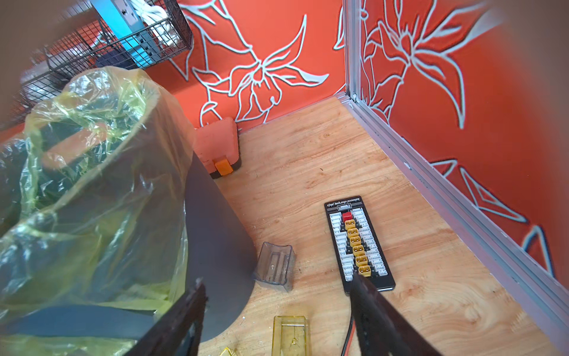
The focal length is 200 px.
(1) Tell me the distance from the viewpoint to the black connector board @ (359, 244). I need it in millimeters. Answer in a sentence.
Solution: I'd say 309 millimeters.
(2) how far left-right is the black connector board @ (359, 244) relative to the hand
I need it in millimeters. Tell me briefly.
Solution: Something like 124 millimeters right.
